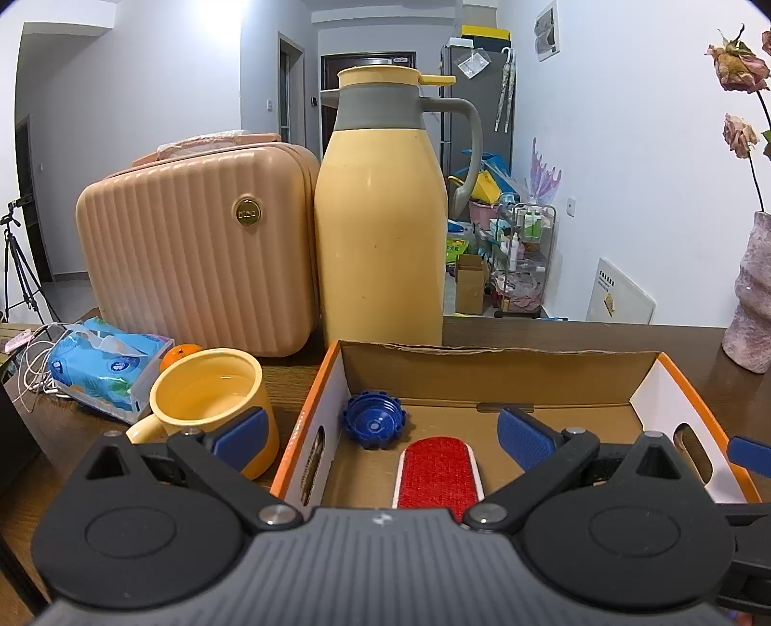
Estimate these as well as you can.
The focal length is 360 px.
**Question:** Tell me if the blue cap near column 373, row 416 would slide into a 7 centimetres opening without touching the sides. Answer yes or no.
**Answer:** Yes

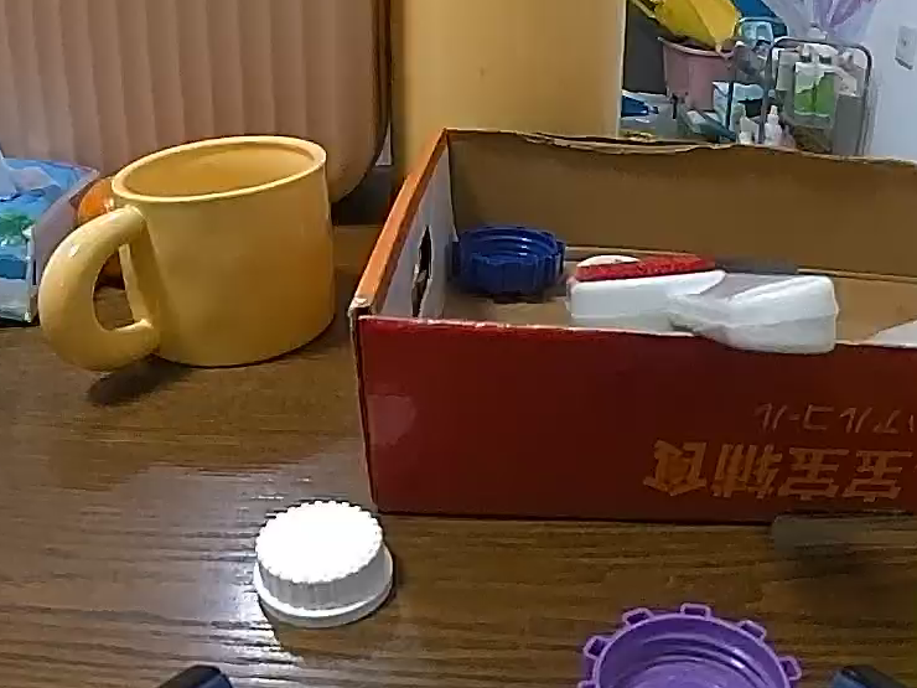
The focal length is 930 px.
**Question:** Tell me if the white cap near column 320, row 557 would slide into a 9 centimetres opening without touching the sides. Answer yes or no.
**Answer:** Yes

